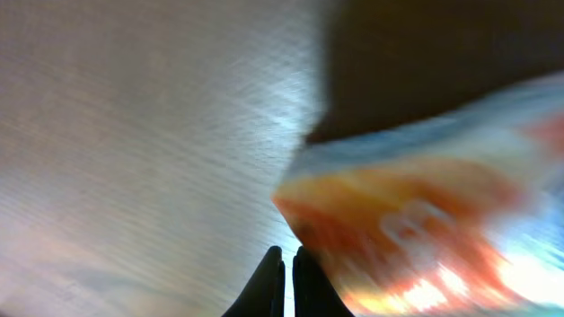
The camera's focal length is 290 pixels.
Between point x=21, y=75 and point x=549, y=233, the one closer to the camera is point x=549, y=233.
A straight line from point x=422, y=203 to point x=60, y=69 would be 0.136 metres long.
The camera depth at point x=230, y=67 is 0.090 metres.
Of point x=65, y=59 and point x=103, y=308, the one sitting further away is point x=103, y=308.
As the crow flies, point x=21, y=75 to point x=230, y=67 is 0.093 metres.
